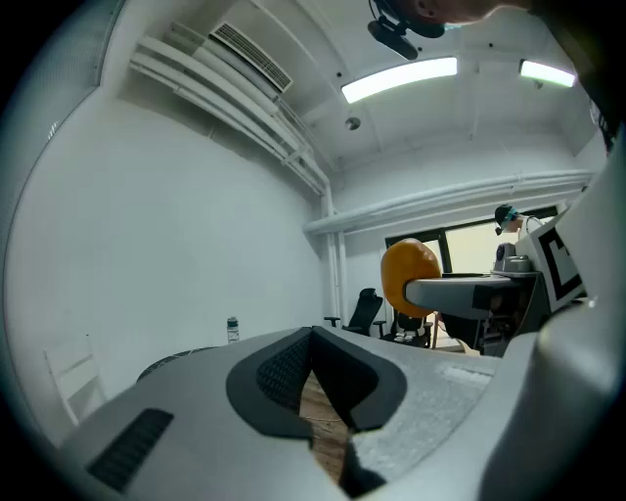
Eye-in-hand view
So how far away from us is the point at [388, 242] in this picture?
Around 225 cm.

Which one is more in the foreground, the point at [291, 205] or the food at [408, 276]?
The food at [408, 276].

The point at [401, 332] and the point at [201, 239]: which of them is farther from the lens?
The point at [401, 332].

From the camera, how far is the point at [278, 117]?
Around 128 cm.

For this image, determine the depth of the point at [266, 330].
Around 142 cm.

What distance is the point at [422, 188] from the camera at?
Around 183 cm.

